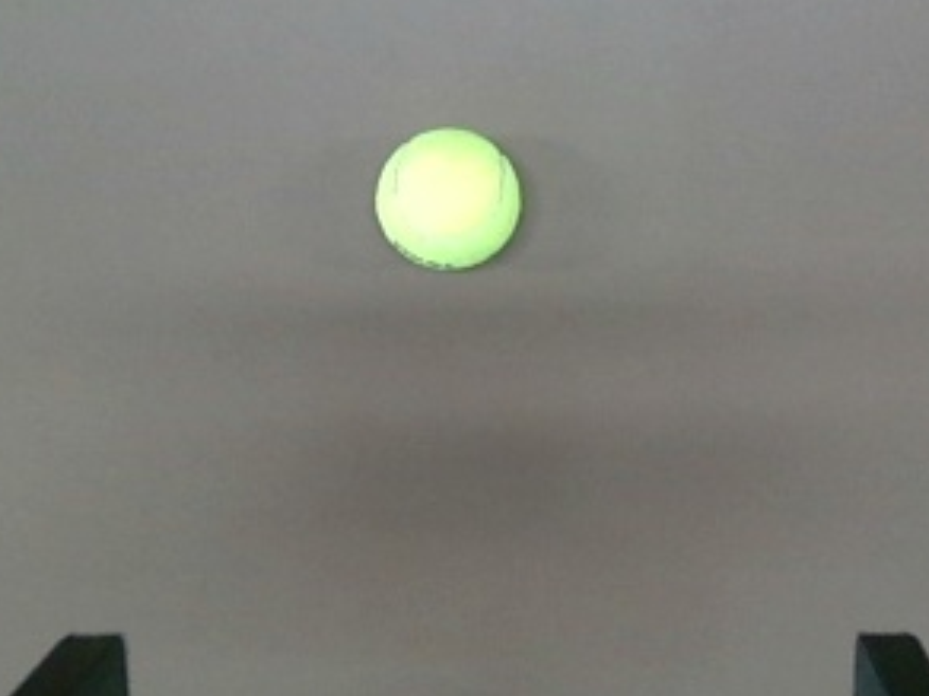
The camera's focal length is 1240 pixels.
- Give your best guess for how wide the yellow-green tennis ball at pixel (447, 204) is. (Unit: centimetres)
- 7 centimetres.
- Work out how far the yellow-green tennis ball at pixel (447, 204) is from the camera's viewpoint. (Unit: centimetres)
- 56 centimetres.
